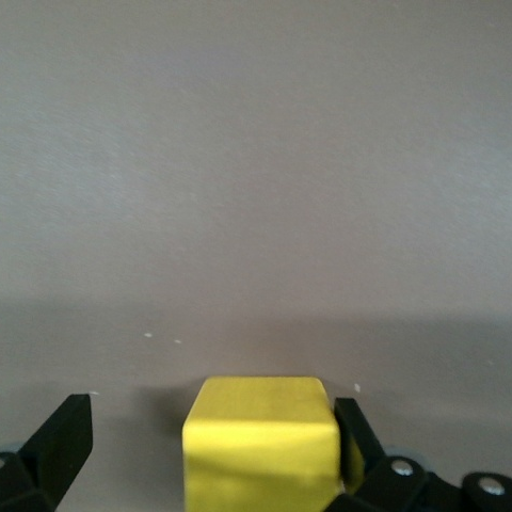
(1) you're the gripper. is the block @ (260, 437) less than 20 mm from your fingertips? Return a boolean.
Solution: False
